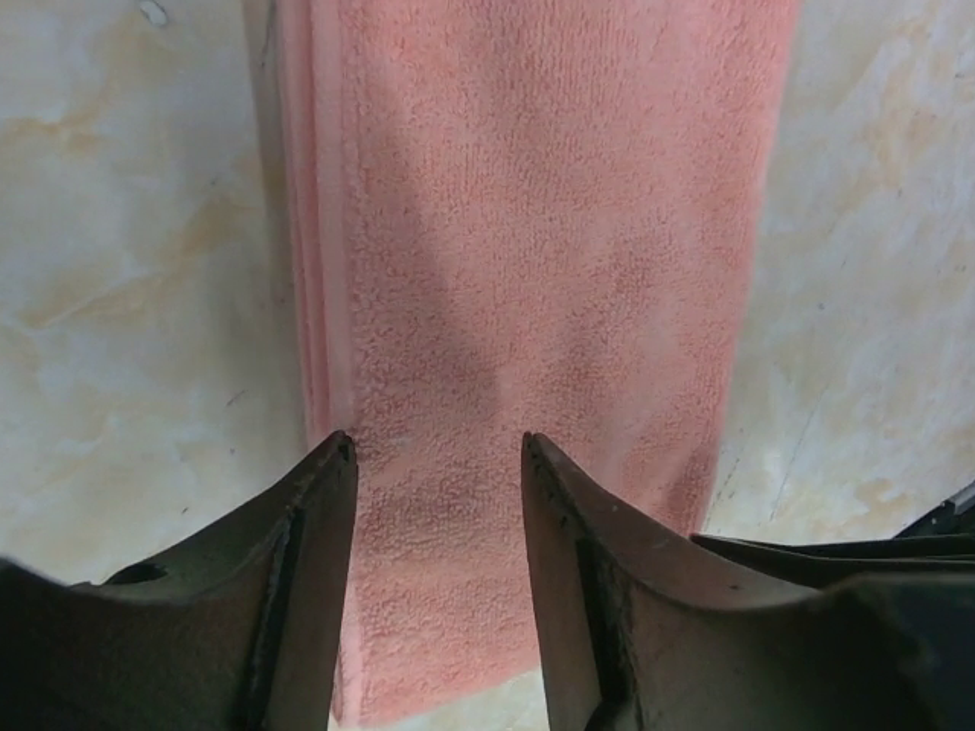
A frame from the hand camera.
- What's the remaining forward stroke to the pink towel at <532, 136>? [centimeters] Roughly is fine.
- roughly 6 cm
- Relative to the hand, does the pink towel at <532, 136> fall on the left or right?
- right
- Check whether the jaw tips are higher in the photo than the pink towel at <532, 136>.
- no
